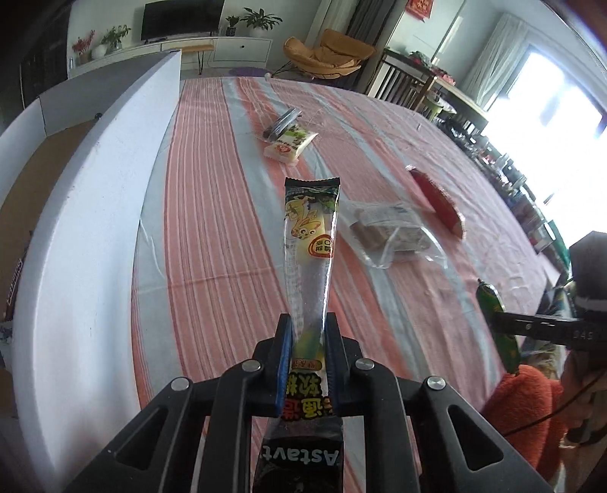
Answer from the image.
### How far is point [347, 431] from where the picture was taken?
5.1 inches

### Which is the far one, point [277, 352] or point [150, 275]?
point [150, 275]

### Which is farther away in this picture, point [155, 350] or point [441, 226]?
point [441, 226]

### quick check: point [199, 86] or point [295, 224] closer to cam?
point [295, 224]

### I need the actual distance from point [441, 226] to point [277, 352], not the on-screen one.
11.5 inches

